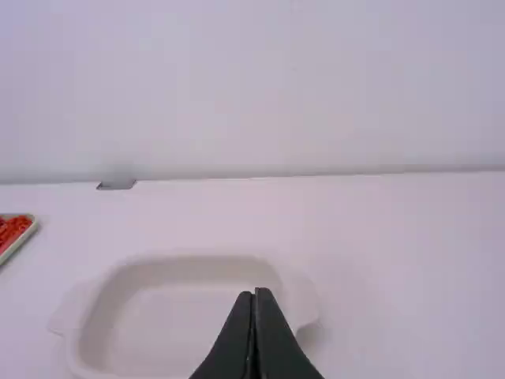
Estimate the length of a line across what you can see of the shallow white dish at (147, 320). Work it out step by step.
Actual size ≈ 23.8 cm
Edge pixels: (50, 328), (316, 303)
Size in pixels = √((316 - 50)² + (328 - 303)²) = 267 px
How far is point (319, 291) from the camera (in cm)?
34.4
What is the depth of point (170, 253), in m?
0.350
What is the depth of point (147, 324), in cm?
31.1
